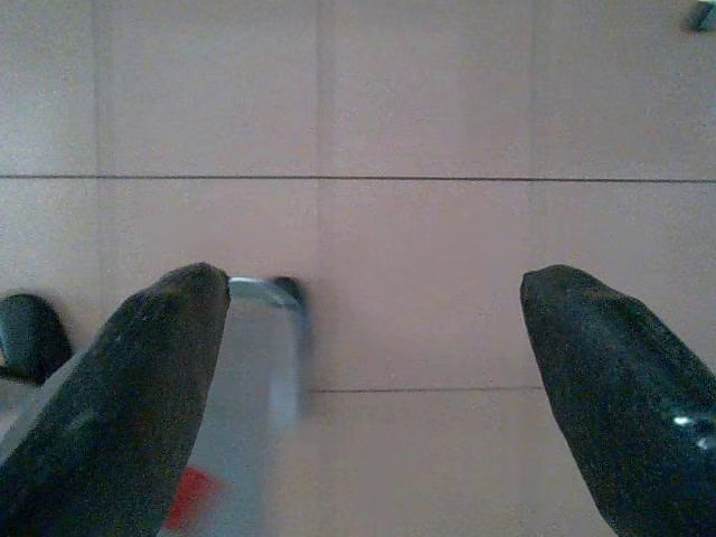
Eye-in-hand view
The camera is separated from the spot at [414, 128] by 628 mm.
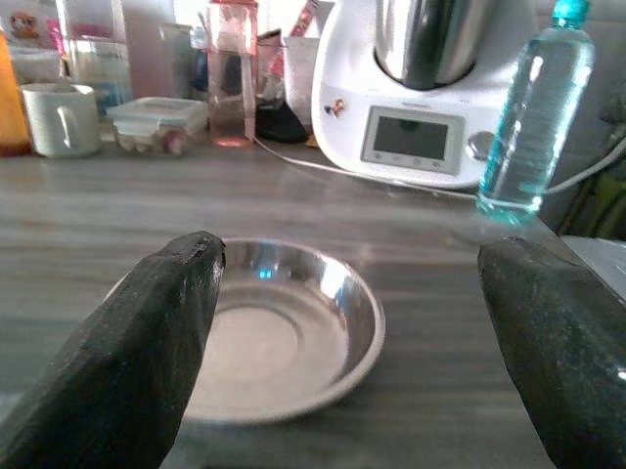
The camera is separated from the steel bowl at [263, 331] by 245 mm.
